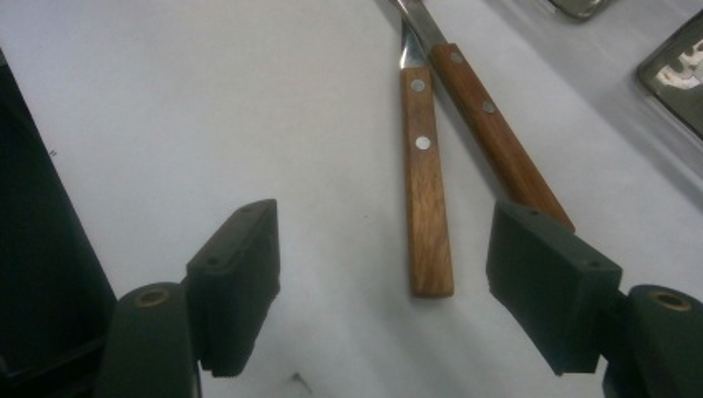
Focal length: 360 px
**Question:** Is point 393,100 in excess of 40 cm from the lens? (yes/no)
**Answer:** No.

**Question:** Point 128,289 or point 259,48: which one is nearer the camera?
**Answer:** Point 128,289.

**Question:** Which would the camera see as farther away: point 25,160 or point 105,262?
**Answer:** Point 25,160.

**Question:** Depth reading at point 92,224? Answer in cm.
**Answer:** Approx. 15.2 cm.

**Question:** If I'm looking through this camera, how far away is point 353,166? Answer in cm.
**Answer:** Approx. 15.9 cm.

